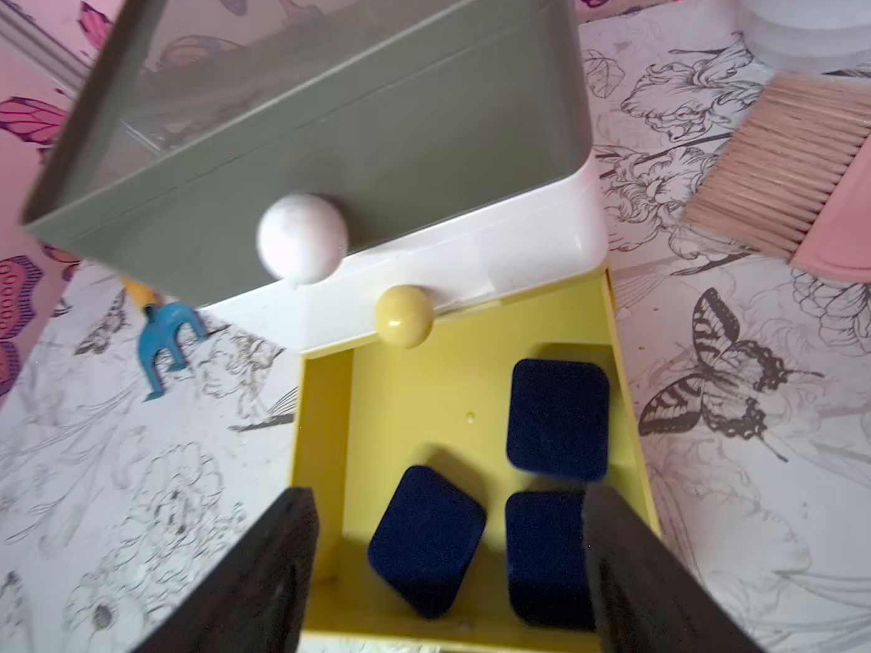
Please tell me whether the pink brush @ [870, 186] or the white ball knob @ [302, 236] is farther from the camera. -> pink brush
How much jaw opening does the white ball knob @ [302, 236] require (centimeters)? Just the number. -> 2.9
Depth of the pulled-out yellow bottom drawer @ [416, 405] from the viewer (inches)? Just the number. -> 11.7
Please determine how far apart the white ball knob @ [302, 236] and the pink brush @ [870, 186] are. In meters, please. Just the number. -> 0.301
